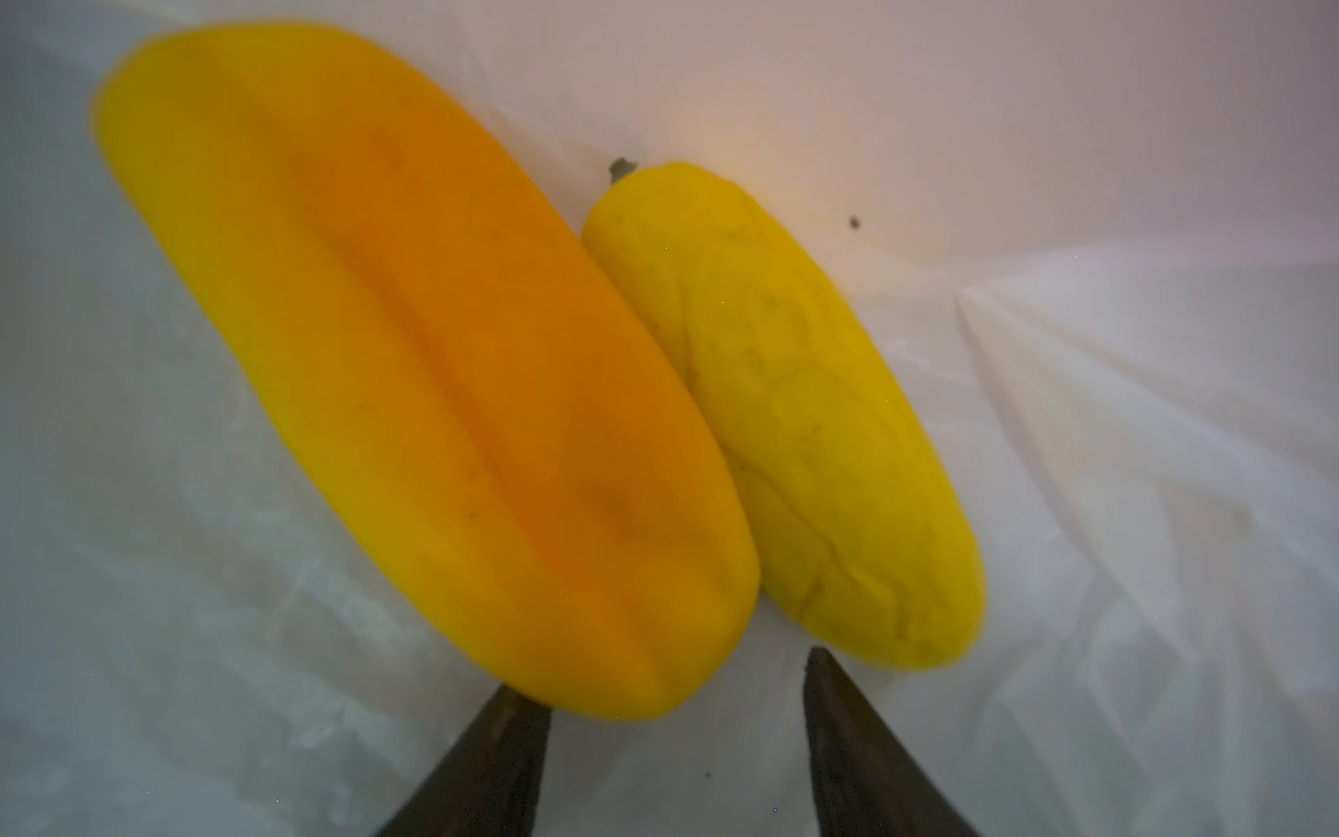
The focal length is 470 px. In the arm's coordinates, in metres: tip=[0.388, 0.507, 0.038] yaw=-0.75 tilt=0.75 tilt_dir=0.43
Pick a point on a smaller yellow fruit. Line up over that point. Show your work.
Smaller yellow fruit: pixel (789, 419)
Going straight down, the gripper lands at: (644, 655)
Error right in the image ~ 0.021 m
Error up in the image ~ 0.048 m
Image right, in the arm's axes = (cos(yaw), sin(yaw)) = (cos(-0.75), sin(-0.75)) = (0.732, -0.682)
Image up, in the arm's axes = (-sin(yaw), cos(yaw)) = (0.682, 0.732)
Move = error right * image right + error up * image up = 0.021 * (0.732, -0.682) + 0.048 * (0.682, 0.732) = (0.048, 0.021) m
New position = tip + move = (0.388, 0.507) + (0.048, 0.021) = (0.436, 0.528) m
Length of the move = sqrt(0.048**2 + 0.021**2) = 0.052 m
Lined up before moving (within 0.02 m)? 0.052 >= 0.02, so no
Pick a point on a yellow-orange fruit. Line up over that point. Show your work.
Yellow-orange fruit: pixel (434, 361)
Going straight down, the gripper lands at: (644, 655)
Error right in the image ~ -0.044 m
Error up in the image ~ 0.050 m
Image right, in the arm's axes = (cos(yaw), sin(yaw)) = (cos(-0.75), sin(-0.75)) = (0.732, -0.682)
Image up, in the arm's axes = (-sin(yaw), cos(yaw)) = (0.682, 0.732)
Move = error right * image right + error up * image up = -0.044 * (0.732, -0.682) + 0.050 * (0.682, 0.732) = (0.002, 0.067) m
New position = tip + move = (0.388, 0.507) + (0.002, 0.067) = (0.390, 0.574) m
Length of the move = sqrt(0.002**2 + 0.067**2) = 0.067 m
Lined up before moving (within 0.02 m)? 0.067 >= 0.02, so no
